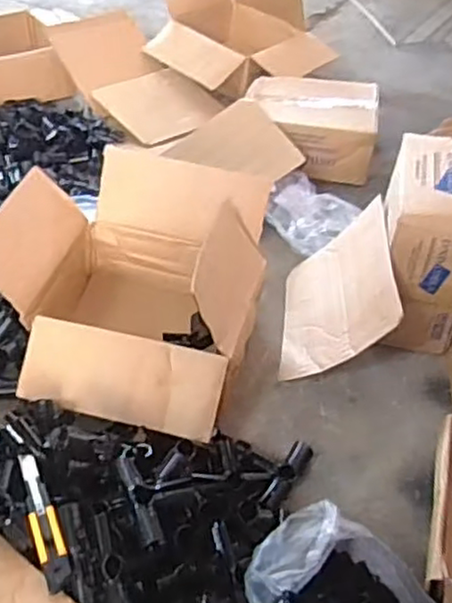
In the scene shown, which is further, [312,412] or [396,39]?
[396,39]

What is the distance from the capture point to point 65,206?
117.8cm

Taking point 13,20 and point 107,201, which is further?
point 13,20

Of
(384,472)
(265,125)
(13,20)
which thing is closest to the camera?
(384,472)

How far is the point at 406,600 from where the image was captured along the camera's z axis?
2.823 feet

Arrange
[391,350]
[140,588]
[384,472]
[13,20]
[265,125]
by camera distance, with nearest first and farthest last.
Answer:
[140,588] → [384,472] → [391,350] → [265,125] → [13,20]

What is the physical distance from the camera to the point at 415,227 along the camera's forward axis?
110.5cm

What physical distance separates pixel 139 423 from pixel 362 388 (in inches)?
16.26

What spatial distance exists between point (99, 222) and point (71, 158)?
18.60 inches

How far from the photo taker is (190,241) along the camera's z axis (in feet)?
4.146

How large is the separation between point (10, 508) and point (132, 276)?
58.4cm

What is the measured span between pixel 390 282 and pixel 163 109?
109.1 centimetres

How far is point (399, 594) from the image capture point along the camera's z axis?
0.865 meters

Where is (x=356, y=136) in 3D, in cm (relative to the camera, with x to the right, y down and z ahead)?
(31.2, -39.6, 164.0)

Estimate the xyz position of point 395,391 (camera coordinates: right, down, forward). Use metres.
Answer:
(0.298, 0.158, 1.192)

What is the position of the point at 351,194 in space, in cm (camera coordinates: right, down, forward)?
(31.1, -26.3, 168.9)

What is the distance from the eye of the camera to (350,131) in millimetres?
1639

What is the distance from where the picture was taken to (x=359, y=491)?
104.6 centimetres

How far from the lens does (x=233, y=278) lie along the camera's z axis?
1111 millimetres

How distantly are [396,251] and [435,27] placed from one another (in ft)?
6.194

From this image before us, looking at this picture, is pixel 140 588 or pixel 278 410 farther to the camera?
pixel 278 410

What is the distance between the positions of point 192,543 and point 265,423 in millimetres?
311

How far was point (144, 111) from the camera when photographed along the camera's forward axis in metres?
1.927
